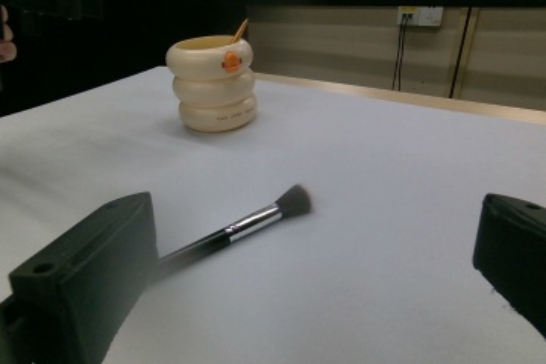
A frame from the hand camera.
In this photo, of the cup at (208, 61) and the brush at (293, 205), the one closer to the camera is the brush.
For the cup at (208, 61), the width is 95 mm.
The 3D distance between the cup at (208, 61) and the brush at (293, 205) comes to 197 mm.
